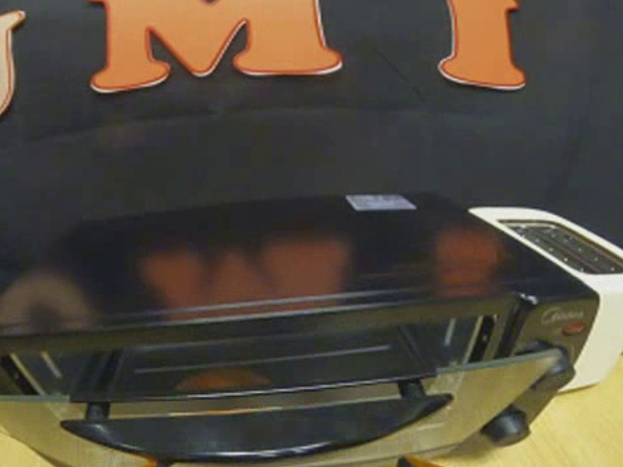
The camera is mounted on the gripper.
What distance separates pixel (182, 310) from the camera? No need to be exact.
About 201 mm.
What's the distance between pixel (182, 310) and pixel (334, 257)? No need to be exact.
About 100 mm.
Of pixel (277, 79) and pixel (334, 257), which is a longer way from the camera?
Pixel (277, 79).
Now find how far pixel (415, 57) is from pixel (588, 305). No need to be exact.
About 555 mm.
